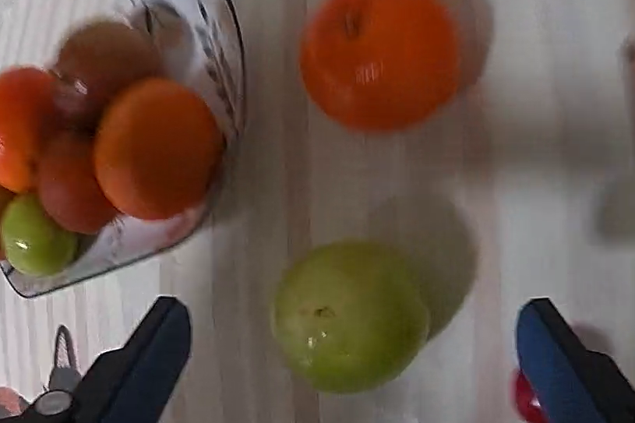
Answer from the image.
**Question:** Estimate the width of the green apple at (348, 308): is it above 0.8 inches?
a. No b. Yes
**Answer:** b.

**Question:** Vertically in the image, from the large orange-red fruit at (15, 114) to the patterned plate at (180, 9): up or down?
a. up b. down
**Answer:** a.

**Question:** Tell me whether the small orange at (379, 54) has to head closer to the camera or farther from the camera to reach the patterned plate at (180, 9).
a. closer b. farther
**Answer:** b.

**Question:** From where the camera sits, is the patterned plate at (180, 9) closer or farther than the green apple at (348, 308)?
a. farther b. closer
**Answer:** a.

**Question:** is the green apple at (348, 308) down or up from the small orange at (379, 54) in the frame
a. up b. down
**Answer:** b.

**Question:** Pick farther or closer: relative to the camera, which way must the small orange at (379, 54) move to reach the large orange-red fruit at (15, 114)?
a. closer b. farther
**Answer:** b.

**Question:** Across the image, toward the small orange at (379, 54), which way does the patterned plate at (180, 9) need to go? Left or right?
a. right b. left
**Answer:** a.

